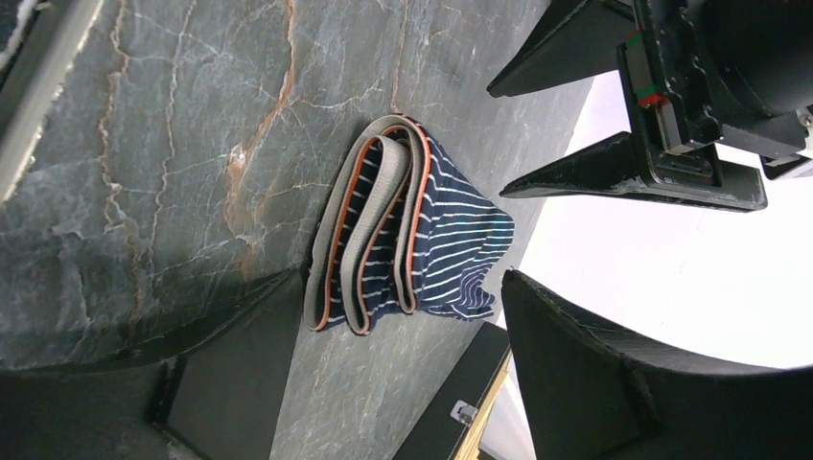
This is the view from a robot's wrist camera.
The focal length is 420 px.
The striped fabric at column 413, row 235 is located 2.1cm from the end effector's fingertips.
